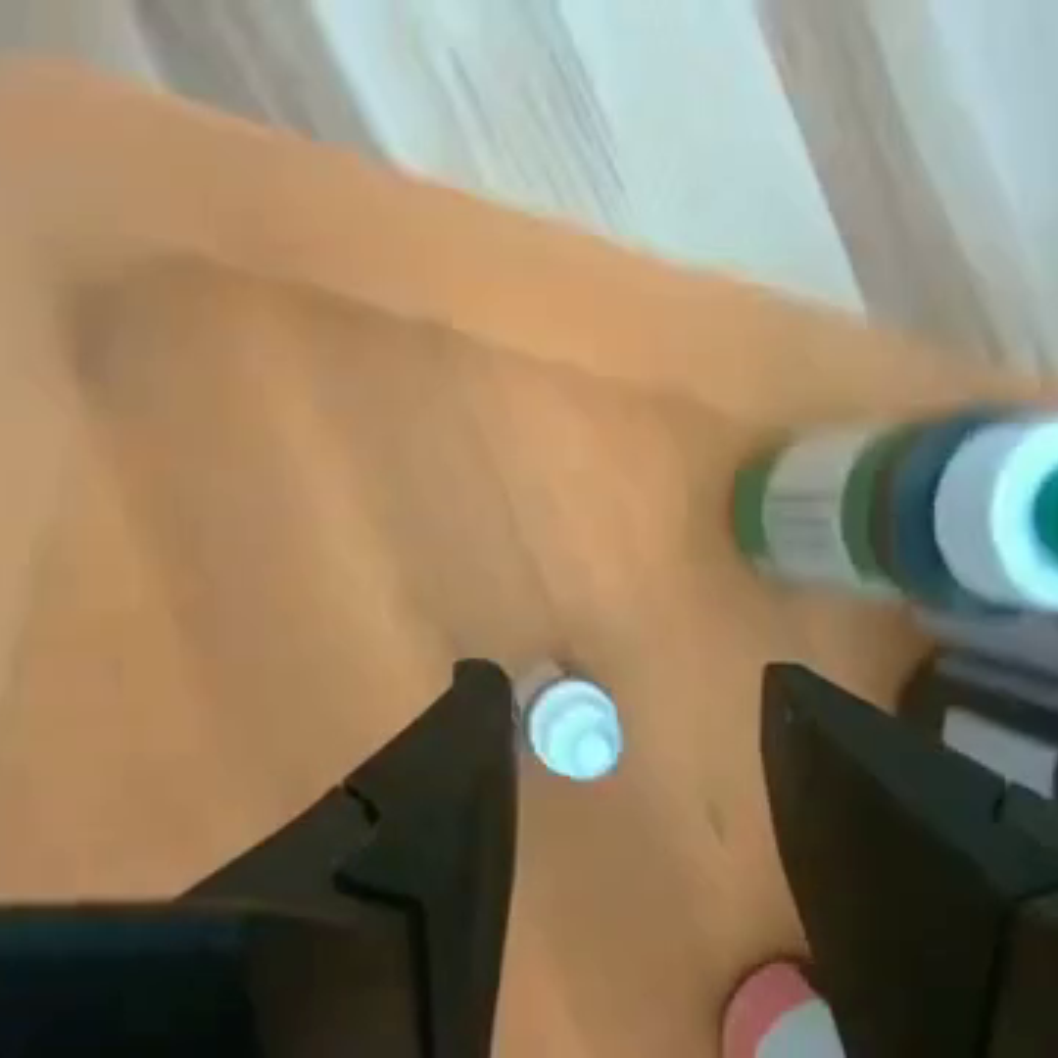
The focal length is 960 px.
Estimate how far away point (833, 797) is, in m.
0.084
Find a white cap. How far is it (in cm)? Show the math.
Position in the image: (571, 730)
Opposite edges: (562, 670), (581, 780)
Span in the image = sqrt((581 - 562)^2 + (780 - 670)^2) = 112 px
Physical span: about 2.2 cm
Depth = focal length * physical span / span in the image = 960 * 2.2 / 112 = 18.9 cm
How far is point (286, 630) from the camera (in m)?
0.208
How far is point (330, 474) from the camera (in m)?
0.209
